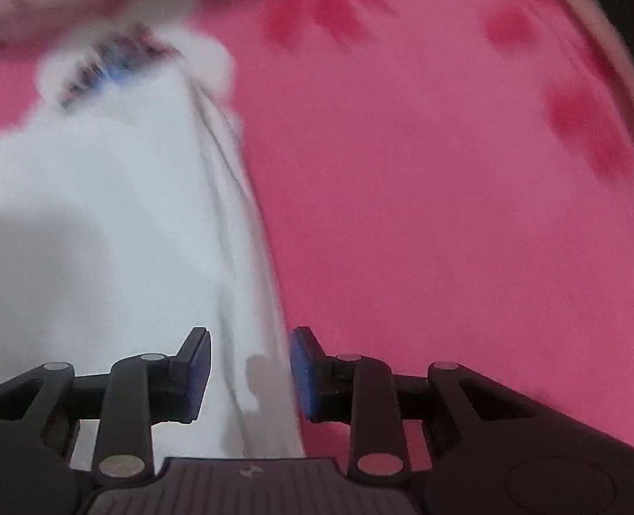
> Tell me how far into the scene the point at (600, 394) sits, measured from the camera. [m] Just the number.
0.194
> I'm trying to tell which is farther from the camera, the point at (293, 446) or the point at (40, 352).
point at (40, 352)
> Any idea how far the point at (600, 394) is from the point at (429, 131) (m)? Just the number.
0.187
